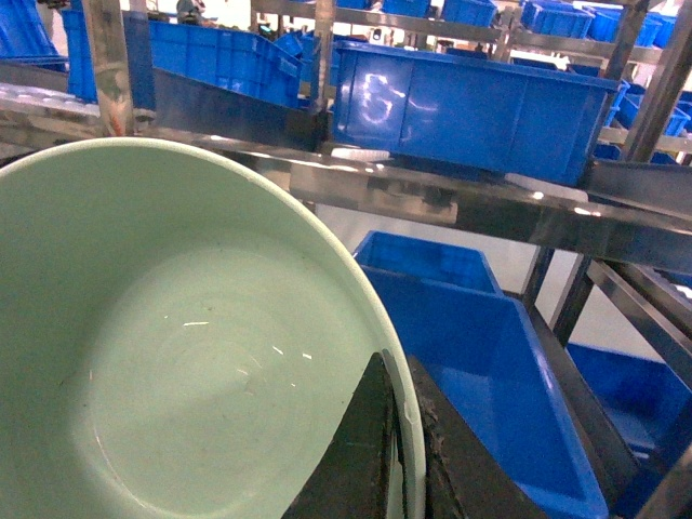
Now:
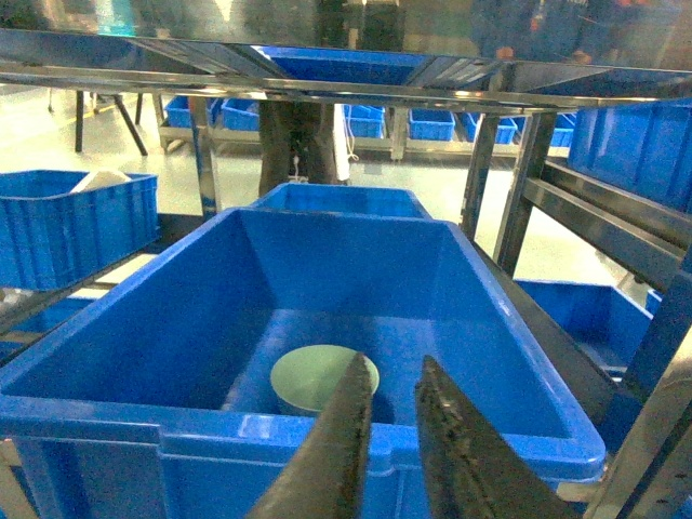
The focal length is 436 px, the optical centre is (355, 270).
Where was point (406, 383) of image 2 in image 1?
hidden
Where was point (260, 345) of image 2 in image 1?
hidden
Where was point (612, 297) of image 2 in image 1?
[663, 377]
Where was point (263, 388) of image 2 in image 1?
hidden
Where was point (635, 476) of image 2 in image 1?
out of view
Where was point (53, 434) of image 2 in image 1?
hidden
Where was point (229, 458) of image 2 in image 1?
hidden
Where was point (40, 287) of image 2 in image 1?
hidden
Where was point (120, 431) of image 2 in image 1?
hidden
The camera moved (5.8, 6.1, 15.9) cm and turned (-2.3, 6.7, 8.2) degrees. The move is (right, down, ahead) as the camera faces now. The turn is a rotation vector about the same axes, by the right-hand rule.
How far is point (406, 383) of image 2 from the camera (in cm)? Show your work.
Same point in image 1: hidden, so can't triangulate
Depth by eye: about 57.7 cm
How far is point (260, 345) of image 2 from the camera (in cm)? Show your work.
Same point in image 1: hidden, so can't triangulate
Depth by eye: about 63.6 cm
